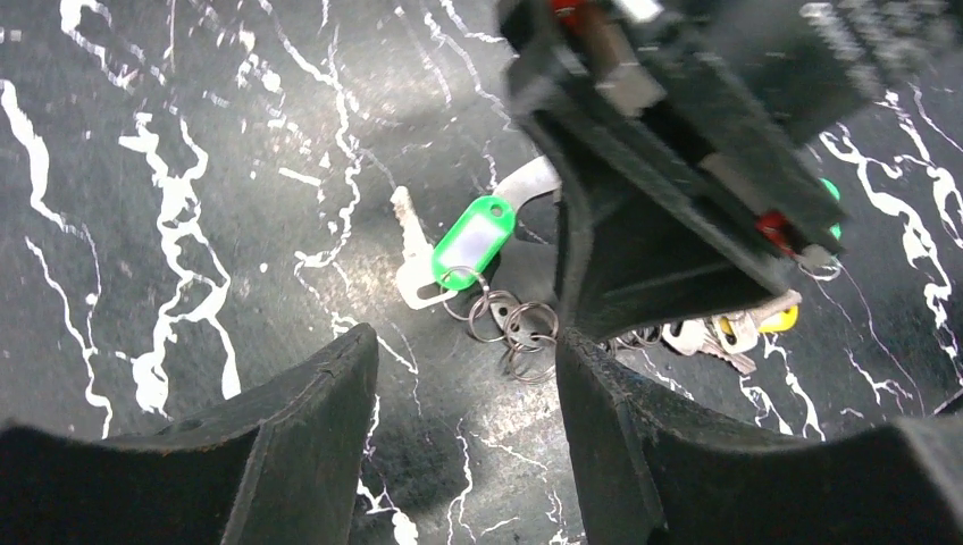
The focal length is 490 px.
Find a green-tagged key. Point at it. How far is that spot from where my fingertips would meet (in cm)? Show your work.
Where the fingertips would meet: at (464, 335), depth ≈ 14.9 cm
Green-tagged key: at (483, 229), depth ≈ 20.4 cm
Forward = object depth - fingertip depth = 20.4 - 14.9 = 5.5 cm
Right of the fingertips ≈ 0.7 cm
Down from the fingertips ≈ -3.7 cm
Total distance = sqrt(forward^2 + right^2 + down^2) = sqrt(5.5^2 + 0.7^2 + (-3.7)^2) = 6.7 cm
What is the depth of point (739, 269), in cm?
14.1
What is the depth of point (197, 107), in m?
0.202
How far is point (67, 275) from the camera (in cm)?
18.1
